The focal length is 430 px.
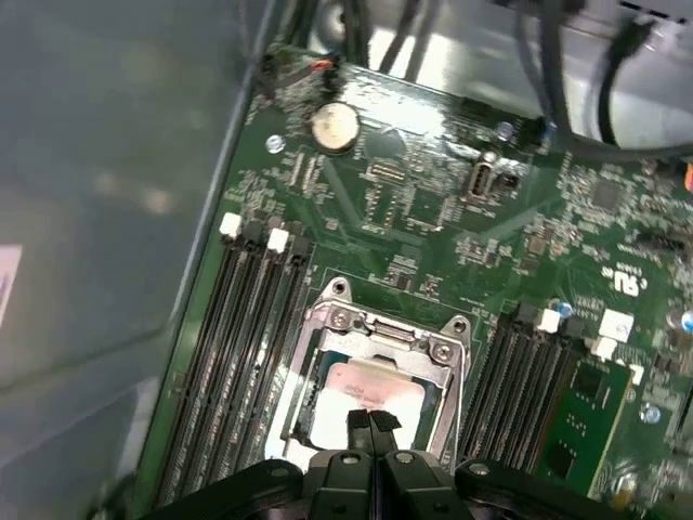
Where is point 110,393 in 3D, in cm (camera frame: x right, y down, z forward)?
(-8.4, 4.7, 15.4)

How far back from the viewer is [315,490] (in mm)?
101

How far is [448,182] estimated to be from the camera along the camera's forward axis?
7.46 inches

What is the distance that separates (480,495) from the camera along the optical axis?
0.335 ft

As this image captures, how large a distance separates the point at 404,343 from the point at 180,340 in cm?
10.0

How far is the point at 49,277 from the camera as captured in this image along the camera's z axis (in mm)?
103

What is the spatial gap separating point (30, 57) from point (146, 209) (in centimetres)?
6.4

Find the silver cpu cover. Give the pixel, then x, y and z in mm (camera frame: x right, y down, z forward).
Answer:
(380,332), at (16, 29, 186)

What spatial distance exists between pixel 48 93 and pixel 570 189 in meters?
0.19

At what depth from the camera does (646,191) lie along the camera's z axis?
187mm

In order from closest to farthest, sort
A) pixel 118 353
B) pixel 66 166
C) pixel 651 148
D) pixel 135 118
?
pixel 66 166 → pixel 135 118 → pixel 118 353 → pixel 651 148

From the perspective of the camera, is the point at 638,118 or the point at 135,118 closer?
the point at 135,118

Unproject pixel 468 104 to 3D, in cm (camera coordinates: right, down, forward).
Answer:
(5.5, -7.0, 18.8)

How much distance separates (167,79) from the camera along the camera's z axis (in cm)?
12.6

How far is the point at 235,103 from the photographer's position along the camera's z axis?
18.2 cm

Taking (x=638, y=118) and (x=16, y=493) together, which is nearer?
(x=16, y=493)

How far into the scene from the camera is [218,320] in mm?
191

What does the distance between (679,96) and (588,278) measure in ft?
0.32
